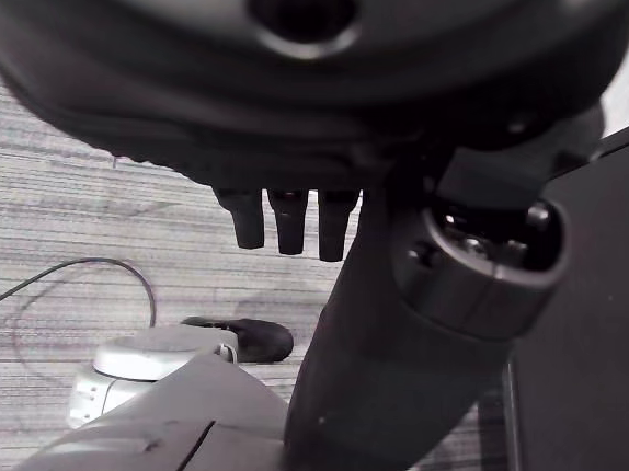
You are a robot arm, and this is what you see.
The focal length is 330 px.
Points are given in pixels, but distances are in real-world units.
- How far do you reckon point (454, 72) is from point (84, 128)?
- 2.5 in
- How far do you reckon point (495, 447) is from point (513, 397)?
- 11.1 in
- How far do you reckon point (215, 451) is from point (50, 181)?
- 26.5 in
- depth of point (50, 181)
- 24.3 in
